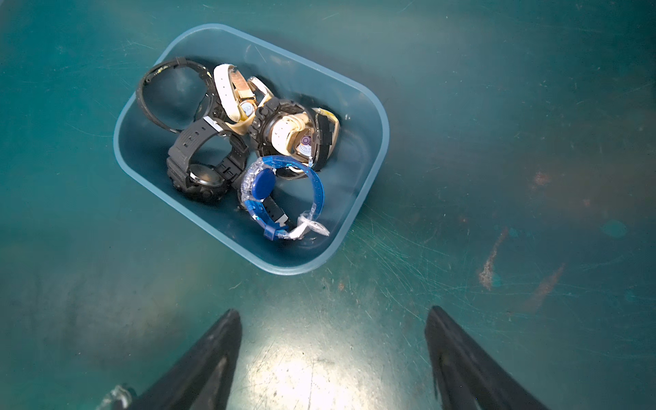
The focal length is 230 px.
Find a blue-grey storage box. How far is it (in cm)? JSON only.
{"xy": [215, 44], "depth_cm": 25.6}
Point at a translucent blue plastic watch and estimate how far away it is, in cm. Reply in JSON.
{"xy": [258, 182], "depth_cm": 21.2}
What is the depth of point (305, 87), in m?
0.247
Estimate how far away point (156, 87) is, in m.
0.235
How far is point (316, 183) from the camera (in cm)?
20.7
